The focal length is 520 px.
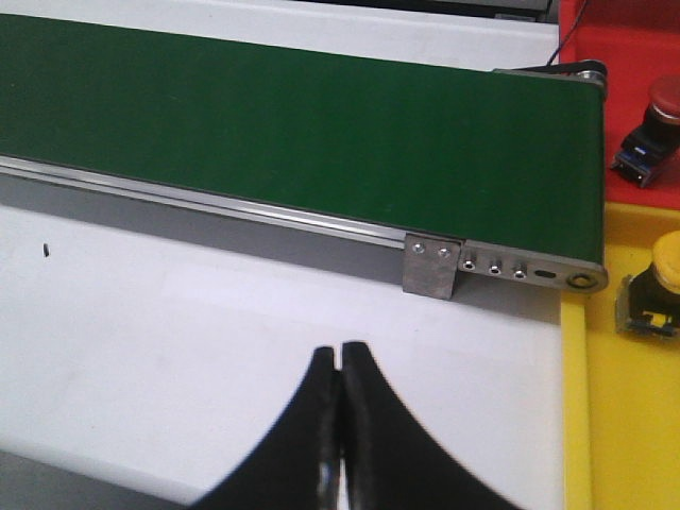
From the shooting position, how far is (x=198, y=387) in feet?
1.111

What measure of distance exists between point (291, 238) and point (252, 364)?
0.332ft

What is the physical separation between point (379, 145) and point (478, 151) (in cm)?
6.4

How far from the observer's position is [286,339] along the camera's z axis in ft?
1.156

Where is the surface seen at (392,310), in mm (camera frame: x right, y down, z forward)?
(38, 47, 358)

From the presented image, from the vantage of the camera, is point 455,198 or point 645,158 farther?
point 645,158

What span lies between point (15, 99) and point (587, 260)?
1.364ft

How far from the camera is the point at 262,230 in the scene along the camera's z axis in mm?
403

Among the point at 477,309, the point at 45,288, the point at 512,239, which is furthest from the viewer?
the point at 45,288

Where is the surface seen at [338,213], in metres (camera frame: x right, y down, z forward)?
(0.001, -0.018, 0.319)

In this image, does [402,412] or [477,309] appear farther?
[477,309]

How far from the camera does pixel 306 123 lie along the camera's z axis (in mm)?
362

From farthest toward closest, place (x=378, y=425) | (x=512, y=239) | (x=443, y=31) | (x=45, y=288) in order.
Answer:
(x=443, y=31), (x=45, y=288), (x=512, y=239), (x=378, y=425)

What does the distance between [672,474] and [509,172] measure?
191mm

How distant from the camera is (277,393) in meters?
0.332

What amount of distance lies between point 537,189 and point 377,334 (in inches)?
5.35

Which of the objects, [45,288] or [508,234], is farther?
[45,288]

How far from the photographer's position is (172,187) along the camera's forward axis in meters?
0.340

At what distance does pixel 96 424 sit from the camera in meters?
0.330

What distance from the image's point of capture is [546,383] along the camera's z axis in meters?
0.323

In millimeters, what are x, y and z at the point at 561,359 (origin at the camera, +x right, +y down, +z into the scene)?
(140, 73, 328)

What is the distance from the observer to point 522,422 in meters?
0.311

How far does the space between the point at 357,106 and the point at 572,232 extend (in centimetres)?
16.4
